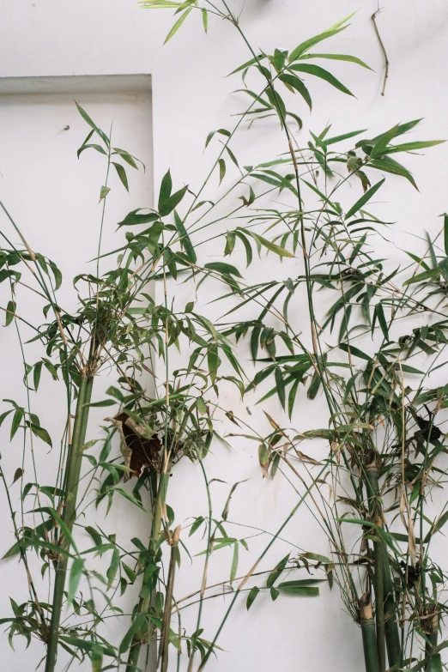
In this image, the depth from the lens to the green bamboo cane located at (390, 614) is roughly 2.0 metres.
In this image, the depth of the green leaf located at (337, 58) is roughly 1.9 metres.
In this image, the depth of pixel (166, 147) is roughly 2.4 metres.
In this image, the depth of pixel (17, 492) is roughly 2.3 metres.
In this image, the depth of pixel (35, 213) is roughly 2.5 metres.
